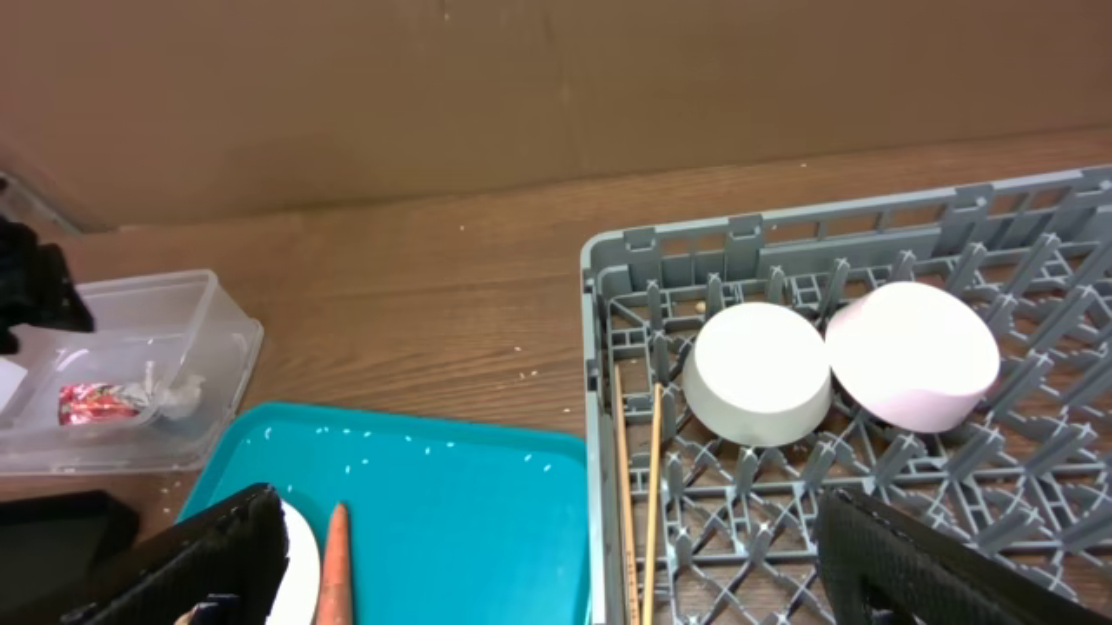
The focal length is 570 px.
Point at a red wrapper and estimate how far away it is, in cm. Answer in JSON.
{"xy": [91, 401], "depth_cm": 63.3}
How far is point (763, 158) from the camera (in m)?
0.683
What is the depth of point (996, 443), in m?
0.366
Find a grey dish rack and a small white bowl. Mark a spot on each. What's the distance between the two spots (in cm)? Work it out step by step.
Grey dish rack: pixel (998, 480), depth ≈ 42.4 cm
Small white bowl: pixel (754, 367), depth ≈ 42.7 cm
Gap across the image ≈ 20.5 cm
Depth gap = 42.7 − 42.4 = 0.3 cm
Total distance = √(gap across the image² + depth gap²) = √(20.5² + 0.3²) = 20.5 cm
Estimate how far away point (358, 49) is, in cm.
61.0
